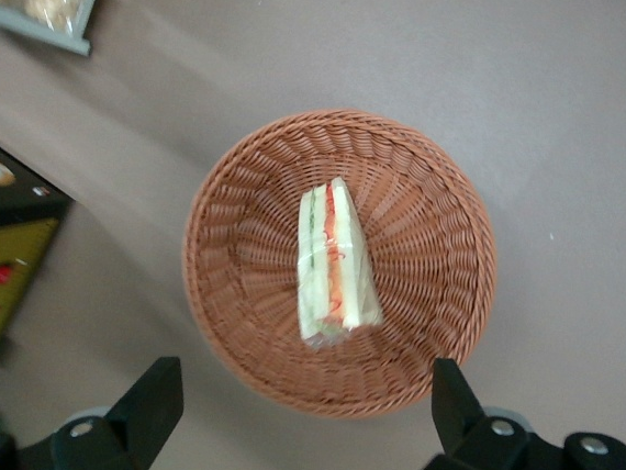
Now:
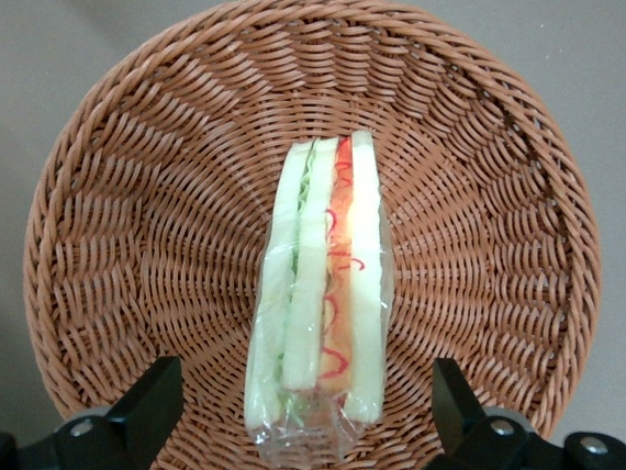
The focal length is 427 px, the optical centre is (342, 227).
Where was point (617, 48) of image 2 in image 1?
[487, 75]
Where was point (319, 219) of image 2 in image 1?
[320, 236]
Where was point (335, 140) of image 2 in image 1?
[324, 186]
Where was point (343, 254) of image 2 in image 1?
[334, 252]
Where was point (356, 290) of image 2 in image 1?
[342, 269]
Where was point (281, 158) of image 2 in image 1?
[299, 201]
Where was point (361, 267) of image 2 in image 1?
[343, 257]
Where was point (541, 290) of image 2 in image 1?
[463, 241]
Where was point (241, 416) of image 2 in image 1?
[317, 351]
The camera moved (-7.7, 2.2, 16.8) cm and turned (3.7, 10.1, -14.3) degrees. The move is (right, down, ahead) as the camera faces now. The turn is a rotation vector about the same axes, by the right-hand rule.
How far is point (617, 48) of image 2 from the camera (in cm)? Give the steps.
In image 1: (487, 75)
Lens distortion: small
Corrected for the turn = (487, 75) rotated by (-3.7, -10.1, 14.3) degrees = (433, 140)
Shift in x = 433 - 617 = -184 px
Pixels from centre = 433 - 342 = 91 px
Depth = (focal length * move right - pixels from centre * move ahead) / shift = (427 * (-7.7) - 91 * 16.8) / (-184) = (-3287.9 - 1528.8) / (-184) = -4816.7 / (-184) = 26.2 cm
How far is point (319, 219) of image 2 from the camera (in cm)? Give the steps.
In image 1: (320, 236)
Lens distortion: small
Corrected for the turn = (320, 236) rotated by (-3.7, -10.1, 14.3) degrees = (239, 249)
Shift in x = 239 - 319 = -80 px
Pixels from centre = 239 - 342 = -103 px
Depth = (focal length * move right - pixels from centre * move ahead) / shift = (427 * (-7.7) - (-103) * 16.8) / (-80) = (-3287.9 - (-1730.4)) / (-80) = -1557.5 / (-80) = 19.5 cm
